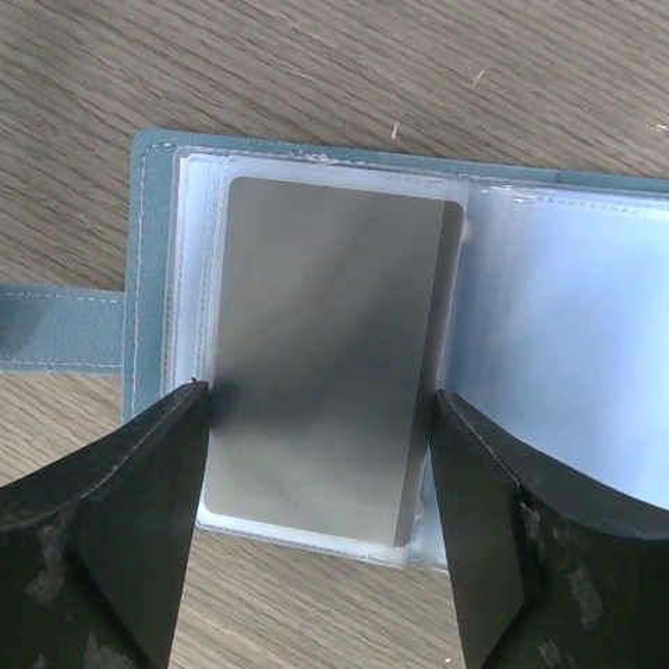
Compared with the fingertips, the light-blue card holder seen at (633, 298) sits off to the side by 7.5 cm right.
In this image, the depth of the light-blue card holder seen at (633, 298) is roughly 14.0 cm.
